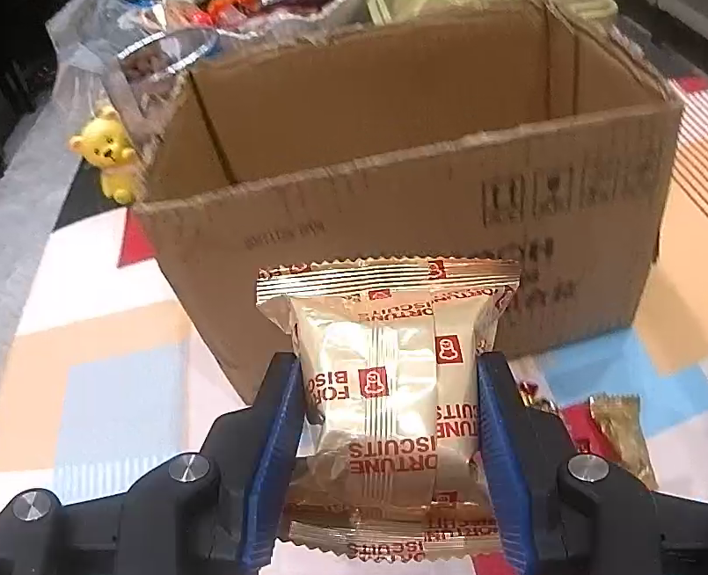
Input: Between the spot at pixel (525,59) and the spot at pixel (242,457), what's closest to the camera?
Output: The spot at pixel (242,457)
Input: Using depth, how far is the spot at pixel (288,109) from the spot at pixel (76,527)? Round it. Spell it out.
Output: Eleven inches
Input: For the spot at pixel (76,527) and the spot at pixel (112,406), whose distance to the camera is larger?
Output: The spot at pixel (112,406)
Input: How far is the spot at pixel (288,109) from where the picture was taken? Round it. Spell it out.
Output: Thirteen inches
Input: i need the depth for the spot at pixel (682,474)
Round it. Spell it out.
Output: Nine inches
